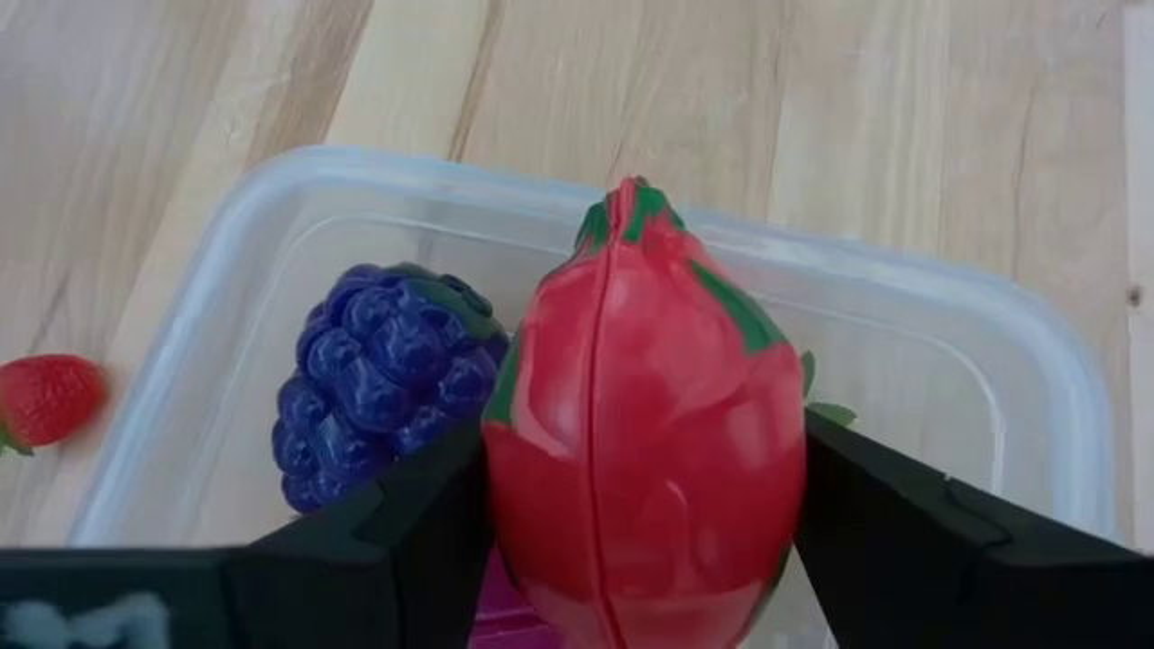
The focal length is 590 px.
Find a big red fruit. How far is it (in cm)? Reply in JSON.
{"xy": [646, 440], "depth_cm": 6.9}
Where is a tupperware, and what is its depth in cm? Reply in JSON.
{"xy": [951, 359], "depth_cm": 15.1}
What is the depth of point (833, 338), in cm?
15.5
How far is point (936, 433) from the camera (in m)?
0.146
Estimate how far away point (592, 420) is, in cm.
7.0
